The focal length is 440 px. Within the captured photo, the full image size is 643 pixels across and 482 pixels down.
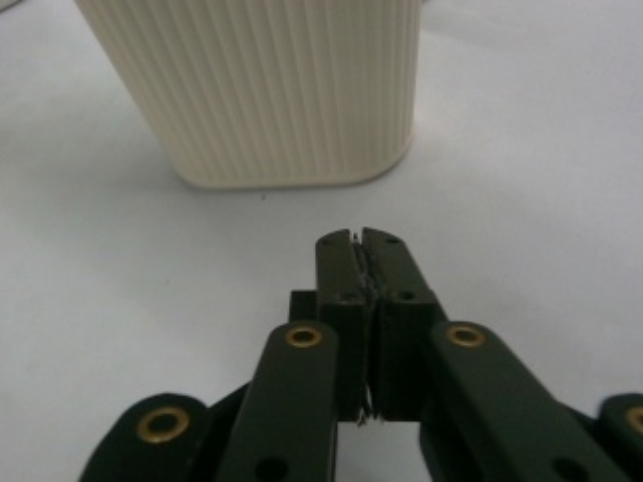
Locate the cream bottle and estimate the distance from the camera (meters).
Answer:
[266,81], 0.135 meters

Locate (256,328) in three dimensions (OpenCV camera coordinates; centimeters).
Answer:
(-2.1, 2.7, 13.7)

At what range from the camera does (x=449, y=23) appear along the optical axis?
20.9 centimetres

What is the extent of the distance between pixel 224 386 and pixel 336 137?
89 millimetres

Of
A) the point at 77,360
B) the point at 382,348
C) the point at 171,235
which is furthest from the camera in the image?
the point at 171,235

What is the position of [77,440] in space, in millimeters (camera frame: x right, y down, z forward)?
(-71, 58, 125)

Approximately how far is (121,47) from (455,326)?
0.387 ft

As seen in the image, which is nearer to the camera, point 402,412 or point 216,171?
point 402,412

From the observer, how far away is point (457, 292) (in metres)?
0.135

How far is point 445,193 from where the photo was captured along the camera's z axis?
156 millimetres

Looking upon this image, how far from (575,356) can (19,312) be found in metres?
0.180

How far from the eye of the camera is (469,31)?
20.4 centimetres

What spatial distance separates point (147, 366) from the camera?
0.135 meters

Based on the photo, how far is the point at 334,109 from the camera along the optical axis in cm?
14.3

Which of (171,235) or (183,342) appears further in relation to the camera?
(171,235)

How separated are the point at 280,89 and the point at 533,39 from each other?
0.130 meters

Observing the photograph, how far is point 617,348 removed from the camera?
0.121 meters

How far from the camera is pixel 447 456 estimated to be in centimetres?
6.7
